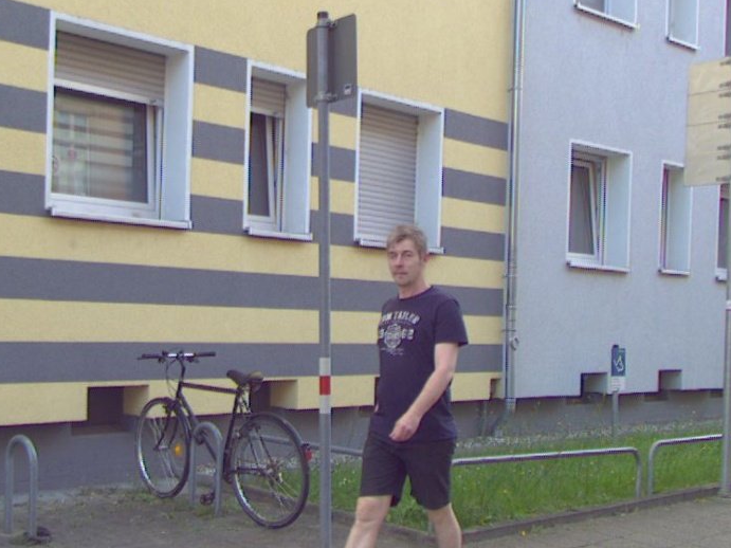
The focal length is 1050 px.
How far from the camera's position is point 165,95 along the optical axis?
819 cm

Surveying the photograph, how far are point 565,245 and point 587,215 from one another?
143 cm

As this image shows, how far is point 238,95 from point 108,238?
169 centimetres

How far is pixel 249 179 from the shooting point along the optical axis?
27.9 feet

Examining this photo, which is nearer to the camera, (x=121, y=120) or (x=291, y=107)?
(x=121, y=120)

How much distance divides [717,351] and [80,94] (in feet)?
31.7

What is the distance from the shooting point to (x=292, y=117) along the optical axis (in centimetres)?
918

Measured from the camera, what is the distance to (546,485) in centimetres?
794

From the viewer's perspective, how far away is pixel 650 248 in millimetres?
13289

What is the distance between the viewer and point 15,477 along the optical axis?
6.96m

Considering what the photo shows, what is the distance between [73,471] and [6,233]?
5.82 ft

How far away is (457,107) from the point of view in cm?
1064

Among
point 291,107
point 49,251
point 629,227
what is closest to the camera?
point 49,251

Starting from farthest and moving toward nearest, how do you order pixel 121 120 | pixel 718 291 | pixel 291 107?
pixel 718 291 → pixel 291 107 → pixel 121 120

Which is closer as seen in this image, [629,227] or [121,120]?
[121,120]

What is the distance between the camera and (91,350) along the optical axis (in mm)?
7299

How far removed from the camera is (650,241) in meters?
13.3

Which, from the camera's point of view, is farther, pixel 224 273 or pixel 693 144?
pixel 693 144

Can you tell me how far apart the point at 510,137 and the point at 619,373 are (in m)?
2.77

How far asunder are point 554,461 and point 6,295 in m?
4.80

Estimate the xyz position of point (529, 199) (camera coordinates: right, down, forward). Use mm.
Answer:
(1678, -750, 11561)

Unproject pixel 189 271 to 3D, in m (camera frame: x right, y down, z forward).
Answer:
(-1.37, -0.02, 8.02)

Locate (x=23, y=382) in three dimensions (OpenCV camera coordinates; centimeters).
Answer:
(-234, 71, 693)
